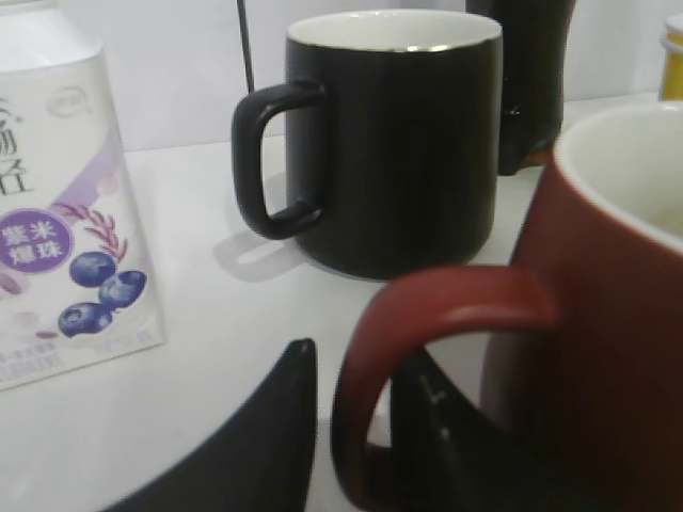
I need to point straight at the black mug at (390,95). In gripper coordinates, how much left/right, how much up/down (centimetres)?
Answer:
It's 1.3 cm to the right and 5.7 cm up in the gripper's frame.
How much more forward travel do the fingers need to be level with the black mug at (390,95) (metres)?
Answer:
About 0.078 m along the axis.
